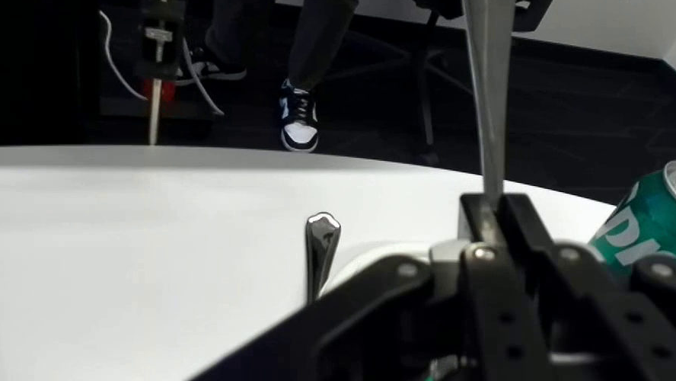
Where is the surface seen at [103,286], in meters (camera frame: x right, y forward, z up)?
(-0.116, 0.294, -0.047)

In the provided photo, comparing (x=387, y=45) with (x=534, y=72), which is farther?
(x=534, y=72)

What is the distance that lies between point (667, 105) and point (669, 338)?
2915 millimetres

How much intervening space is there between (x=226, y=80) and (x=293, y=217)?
145.1 centimetres

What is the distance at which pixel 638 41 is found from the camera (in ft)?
8.24

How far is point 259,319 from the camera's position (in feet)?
0.99

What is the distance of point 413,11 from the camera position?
84.65 inches

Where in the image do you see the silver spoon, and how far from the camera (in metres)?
(490, 38), 0.165 metres

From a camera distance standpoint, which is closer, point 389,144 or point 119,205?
point 119,205

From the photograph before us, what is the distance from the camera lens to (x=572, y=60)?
2.52m

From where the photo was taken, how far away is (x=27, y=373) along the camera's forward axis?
0.26 m

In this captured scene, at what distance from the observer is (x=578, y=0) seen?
2.27 metres

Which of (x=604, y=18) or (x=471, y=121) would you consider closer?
(x=471, y=121)

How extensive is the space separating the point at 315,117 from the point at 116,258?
1368mm

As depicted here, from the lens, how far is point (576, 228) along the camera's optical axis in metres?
0.43

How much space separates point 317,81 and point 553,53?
134.8 centimetres

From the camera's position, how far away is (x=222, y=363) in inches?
3.80

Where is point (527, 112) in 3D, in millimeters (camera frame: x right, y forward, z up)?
(736, 2103, 304)
